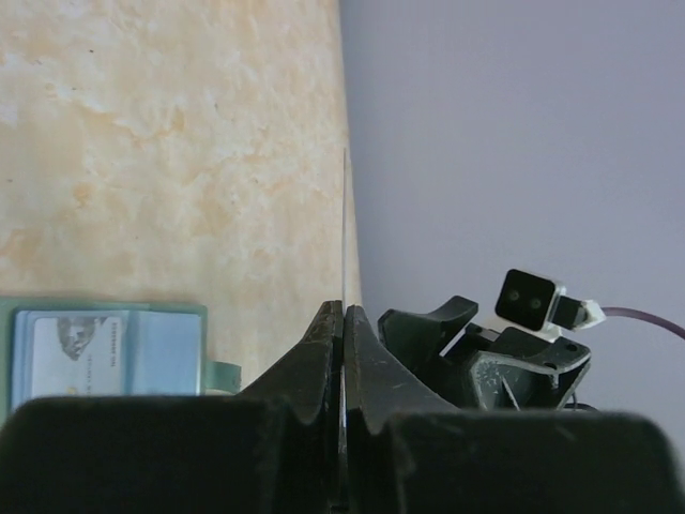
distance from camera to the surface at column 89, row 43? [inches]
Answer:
Approximately 10.8 in
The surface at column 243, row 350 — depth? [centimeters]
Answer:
Approximately 41.0 cm
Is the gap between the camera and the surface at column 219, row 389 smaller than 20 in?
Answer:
Yes
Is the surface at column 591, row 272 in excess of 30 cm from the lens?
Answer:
Yes
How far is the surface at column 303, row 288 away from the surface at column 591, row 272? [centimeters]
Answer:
Approximately 44.0 cm
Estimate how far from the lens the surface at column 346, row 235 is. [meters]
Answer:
Approximately 0.697 m
